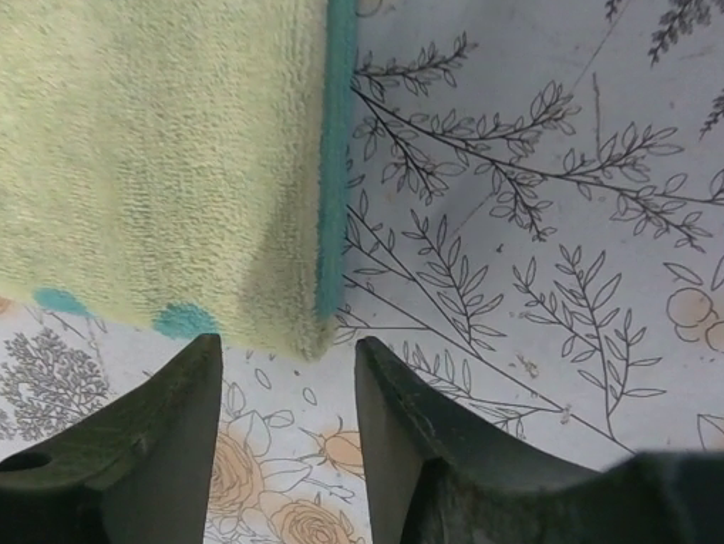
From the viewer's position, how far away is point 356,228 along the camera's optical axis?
0.535 ft

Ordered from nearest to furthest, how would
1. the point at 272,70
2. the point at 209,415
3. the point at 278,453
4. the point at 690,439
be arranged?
the point at 209,415 < the point at 272,70 < the point at 690,439 < the point at 278,453

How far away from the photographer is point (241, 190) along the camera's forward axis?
6.09 inches

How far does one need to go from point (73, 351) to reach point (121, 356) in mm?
21

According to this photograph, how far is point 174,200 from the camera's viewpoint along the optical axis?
160mm

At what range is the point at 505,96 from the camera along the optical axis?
0.142 metres

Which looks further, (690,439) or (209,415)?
(690,439)

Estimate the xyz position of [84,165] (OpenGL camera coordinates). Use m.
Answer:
(-0.076, 0.029, -0.161)

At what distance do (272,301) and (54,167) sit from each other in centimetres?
7.3

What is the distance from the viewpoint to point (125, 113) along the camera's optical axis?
0.151 m

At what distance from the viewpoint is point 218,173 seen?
15.5 centimetres

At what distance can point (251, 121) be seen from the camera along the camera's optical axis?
146mm

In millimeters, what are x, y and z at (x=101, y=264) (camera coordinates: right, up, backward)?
(-76, 2, -172)

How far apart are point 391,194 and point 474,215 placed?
21mm

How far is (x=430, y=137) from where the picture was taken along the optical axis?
0.492 ft

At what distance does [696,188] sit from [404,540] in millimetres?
102

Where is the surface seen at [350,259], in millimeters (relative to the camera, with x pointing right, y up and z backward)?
(-4, 3, -167)

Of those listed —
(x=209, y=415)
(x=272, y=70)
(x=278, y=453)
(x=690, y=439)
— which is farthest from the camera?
(x=278, y=453)

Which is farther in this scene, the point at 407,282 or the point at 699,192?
the point at 407,282

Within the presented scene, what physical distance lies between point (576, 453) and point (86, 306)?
0.478 ft

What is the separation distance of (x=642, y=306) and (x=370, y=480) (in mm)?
78

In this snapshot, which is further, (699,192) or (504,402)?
(504,402)

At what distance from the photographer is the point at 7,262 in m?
0.179
